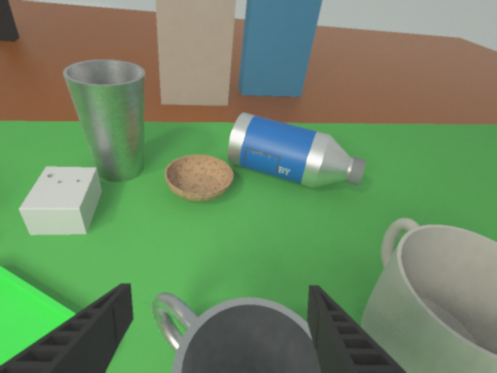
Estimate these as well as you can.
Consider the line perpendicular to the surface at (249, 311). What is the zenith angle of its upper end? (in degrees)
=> 89
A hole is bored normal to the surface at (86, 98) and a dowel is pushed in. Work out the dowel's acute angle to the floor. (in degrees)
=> 6
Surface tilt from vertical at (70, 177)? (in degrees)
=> 90
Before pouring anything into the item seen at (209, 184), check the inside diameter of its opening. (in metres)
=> 0.07
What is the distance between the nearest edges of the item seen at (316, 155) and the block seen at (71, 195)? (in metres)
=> 0.14
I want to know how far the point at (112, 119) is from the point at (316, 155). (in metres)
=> 0.20
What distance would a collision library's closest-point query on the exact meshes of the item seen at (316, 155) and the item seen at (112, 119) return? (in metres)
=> 0.09
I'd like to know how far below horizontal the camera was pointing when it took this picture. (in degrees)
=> 38
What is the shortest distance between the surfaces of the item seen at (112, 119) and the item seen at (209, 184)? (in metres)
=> 0.03
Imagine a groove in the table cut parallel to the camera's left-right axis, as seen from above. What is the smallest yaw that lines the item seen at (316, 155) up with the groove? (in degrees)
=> 19
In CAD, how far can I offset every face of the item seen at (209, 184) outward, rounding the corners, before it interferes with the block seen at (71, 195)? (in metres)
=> 0.06
